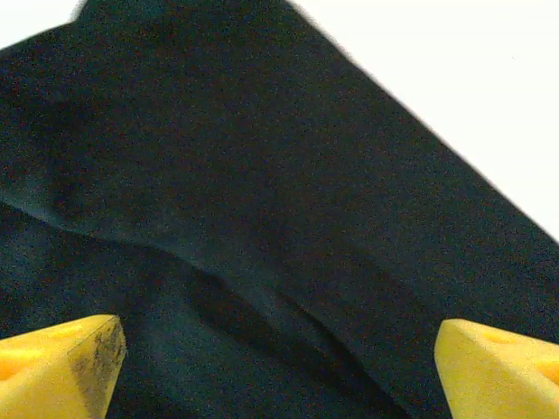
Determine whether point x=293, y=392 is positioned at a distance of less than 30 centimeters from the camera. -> yes
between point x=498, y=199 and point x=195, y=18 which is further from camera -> point x=195, y=18
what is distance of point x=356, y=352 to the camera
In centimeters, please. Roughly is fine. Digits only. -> 16
